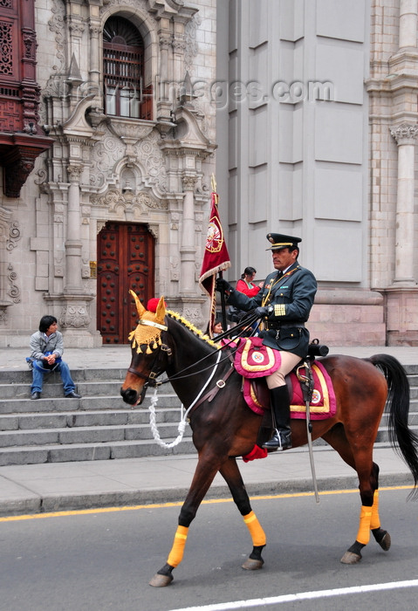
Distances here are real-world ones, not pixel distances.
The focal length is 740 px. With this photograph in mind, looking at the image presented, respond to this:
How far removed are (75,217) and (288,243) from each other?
556 inches

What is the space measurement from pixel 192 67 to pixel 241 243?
18.1 ft

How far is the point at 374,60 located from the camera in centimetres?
2302

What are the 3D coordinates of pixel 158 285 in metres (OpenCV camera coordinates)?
(-1.47, -0.57, 21.56)

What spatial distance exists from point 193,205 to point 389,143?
21.7ft

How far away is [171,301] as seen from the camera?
70.4 ft

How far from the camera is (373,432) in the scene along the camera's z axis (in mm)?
6676

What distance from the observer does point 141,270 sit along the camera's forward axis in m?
21.6

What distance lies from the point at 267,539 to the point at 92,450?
3.97 meters

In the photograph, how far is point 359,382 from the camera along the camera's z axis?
22.1 feet

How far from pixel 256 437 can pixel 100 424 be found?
210 inches

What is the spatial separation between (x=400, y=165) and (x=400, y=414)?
17429mm

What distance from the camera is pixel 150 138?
21.7 m

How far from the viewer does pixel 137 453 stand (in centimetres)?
1045

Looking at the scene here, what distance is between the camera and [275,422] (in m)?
6.28

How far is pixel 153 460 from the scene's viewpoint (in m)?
10.3

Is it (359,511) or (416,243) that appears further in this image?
(416,243)

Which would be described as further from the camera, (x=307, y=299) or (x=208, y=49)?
(x=208, y=49)

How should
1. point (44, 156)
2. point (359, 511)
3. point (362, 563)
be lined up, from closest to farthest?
point (362, 563) < point (359, 511) < point (44, 156)

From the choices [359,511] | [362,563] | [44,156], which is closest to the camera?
[362,563]

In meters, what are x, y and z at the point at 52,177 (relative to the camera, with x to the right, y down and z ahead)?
(-4.24, -3.47, 20.16)

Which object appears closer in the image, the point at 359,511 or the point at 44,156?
the point at 359,511

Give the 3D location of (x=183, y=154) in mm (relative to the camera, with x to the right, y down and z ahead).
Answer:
(-740, -4404, 21750)
